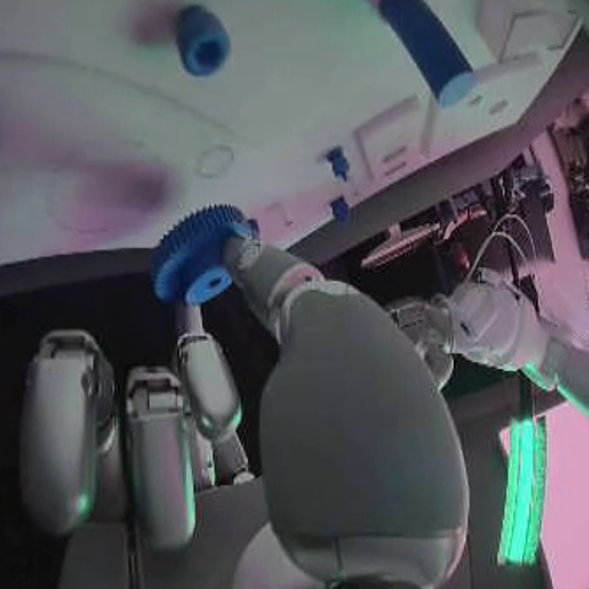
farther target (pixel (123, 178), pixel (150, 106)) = pixel (123, 178)
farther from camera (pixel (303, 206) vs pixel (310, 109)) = pixel (303, 206)
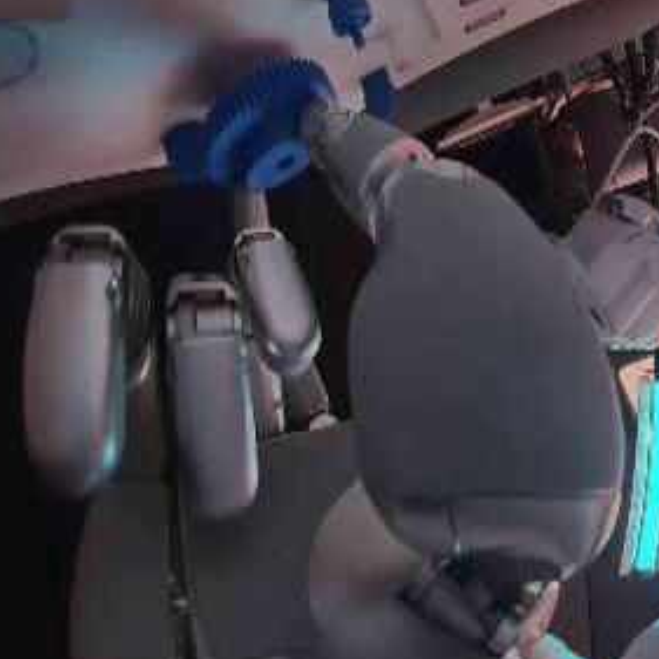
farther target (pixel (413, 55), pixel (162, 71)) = pixel (413, 55)
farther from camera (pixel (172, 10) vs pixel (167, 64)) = pixel (167, 64)
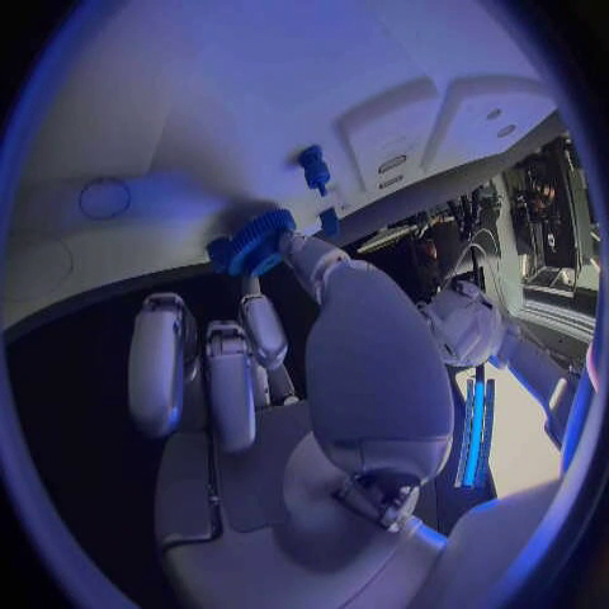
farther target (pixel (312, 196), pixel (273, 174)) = pixel (312, 196)
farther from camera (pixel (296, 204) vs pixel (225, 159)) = pixel (296, 204)
